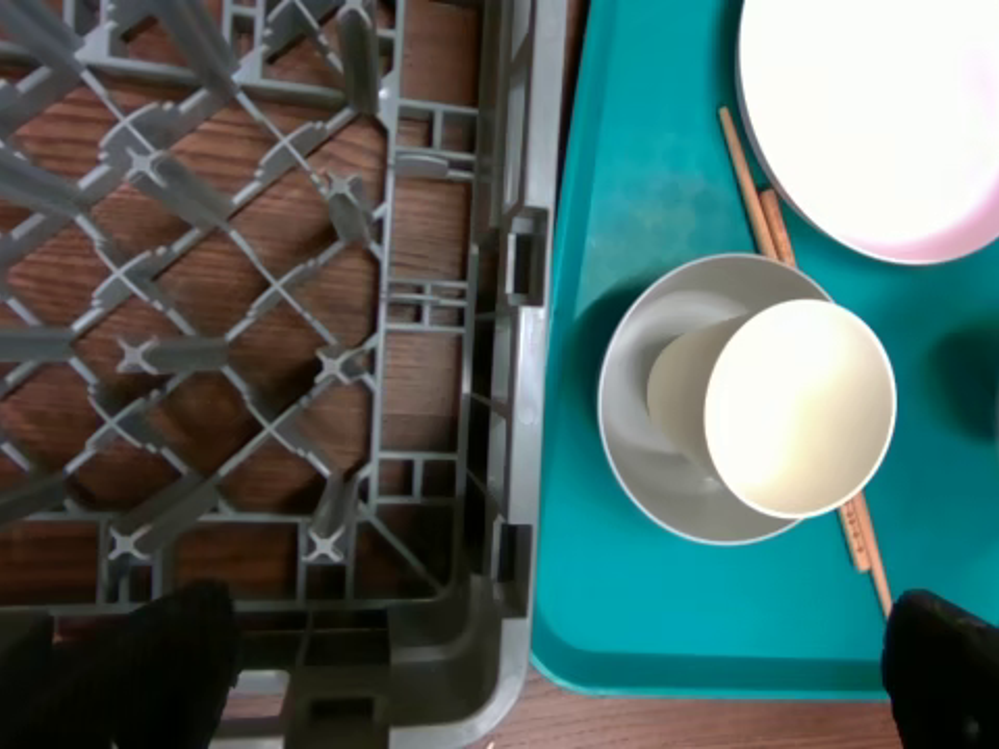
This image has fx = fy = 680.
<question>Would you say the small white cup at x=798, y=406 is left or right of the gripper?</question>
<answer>right</answer>
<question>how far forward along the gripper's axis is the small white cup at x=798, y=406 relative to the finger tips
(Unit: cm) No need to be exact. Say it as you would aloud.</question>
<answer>fourteen centimetres</answer>
